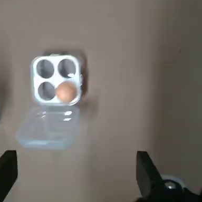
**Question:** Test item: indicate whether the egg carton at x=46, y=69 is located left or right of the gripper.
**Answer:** Going by the photo, left.

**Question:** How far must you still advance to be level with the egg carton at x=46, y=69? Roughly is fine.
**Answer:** Still 29 cm.

